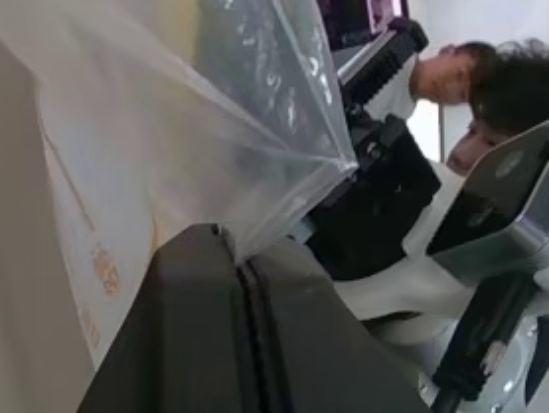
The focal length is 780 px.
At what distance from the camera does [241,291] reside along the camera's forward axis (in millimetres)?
80

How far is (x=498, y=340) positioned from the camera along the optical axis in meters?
0.203

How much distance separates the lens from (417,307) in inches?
9.00

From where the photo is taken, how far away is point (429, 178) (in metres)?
0.234

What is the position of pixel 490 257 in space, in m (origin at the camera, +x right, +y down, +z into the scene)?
(0.052, 0.013, 0.202)

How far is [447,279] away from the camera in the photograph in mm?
217

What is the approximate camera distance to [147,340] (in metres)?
0.072

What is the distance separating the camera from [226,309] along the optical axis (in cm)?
7.6

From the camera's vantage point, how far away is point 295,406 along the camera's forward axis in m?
0.065

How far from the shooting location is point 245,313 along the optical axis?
3.06 inches
